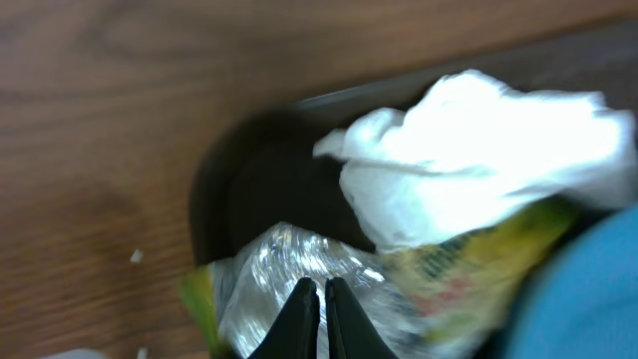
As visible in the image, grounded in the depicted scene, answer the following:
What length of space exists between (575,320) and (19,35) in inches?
13.19

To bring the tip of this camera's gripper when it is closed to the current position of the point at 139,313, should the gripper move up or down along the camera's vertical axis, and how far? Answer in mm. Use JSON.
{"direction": "down", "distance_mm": 30}

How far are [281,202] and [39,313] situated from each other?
0.416ft

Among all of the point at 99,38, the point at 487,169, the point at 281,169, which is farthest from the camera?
the point at 99,38

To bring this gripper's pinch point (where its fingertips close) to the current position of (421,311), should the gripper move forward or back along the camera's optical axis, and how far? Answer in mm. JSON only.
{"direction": "forward", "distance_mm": 28}

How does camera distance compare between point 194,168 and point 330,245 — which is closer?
point 330,245

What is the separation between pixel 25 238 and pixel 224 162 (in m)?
0.108

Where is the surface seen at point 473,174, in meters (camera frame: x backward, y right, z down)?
(-0.142, 0.067, -0.003)

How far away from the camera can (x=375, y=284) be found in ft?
0.416

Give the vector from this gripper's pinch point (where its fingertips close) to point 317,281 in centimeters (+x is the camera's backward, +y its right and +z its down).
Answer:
(-2.5, -0.1, 0.4)

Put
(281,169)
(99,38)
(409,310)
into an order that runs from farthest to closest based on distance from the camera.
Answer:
(99,38) > (281,169) > (409,310)

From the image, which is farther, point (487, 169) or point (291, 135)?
point (291, 135)

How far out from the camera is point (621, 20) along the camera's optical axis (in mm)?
188

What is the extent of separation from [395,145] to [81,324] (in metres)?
0.170

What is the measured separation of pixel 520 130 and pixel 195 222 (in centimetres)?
16.1

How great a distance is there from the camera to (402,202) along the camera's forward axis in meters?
0.140

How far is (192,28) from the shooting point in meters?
0.196

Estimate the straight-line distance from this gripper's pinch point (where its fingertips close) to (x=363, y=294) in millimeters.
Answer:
36

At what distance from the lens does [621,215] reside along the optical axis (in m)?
0.109

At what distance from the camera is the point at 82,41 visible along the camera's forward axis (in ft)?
0.639

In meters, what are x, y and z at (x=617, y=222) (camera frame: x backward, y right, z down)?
(-0.109, 0.101, 0.015)

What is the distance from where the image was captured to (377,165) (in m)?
0.146

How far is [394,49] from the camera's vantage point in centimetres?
18.9

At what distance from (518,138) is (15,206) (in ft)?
0.835

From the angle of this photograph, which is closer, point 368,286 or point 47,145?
point 368,286

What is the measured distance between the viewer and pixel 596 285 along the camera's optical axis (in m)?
0.133

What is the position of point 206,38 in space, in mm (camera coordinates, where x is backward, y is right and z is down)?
(-194, -69, -85)
